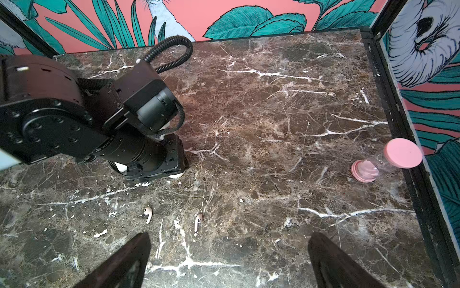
An arm moving in from the image's right side grabs the first object it reaches horizontally. Which is it, the pink hourglass near [387, 160] or the earbuds near [148, 212]?
(A) the earbuds
(B) the pink hourglass

B

A sideways reach starts at the earbuds near [148, 212] and ends at the pink hourglass near [387, 160]. Which image direction is that, left or right?
(A) left
(B) right

B

In standard image coordinates, where y grows downward, which of the earbuds near [148, 212] or the pink hourglass near [387, 160] has the larger y value?
(A) the earbuds
(B) the pink hourglass

A

Turn the image a quarter turn anticlockwise: which of the pink hourglass near [387, 160] or the earbuds near [148, 212] is then nearer the right-hand edge?
(A) the earbuds
(B) the pink hourglass

A

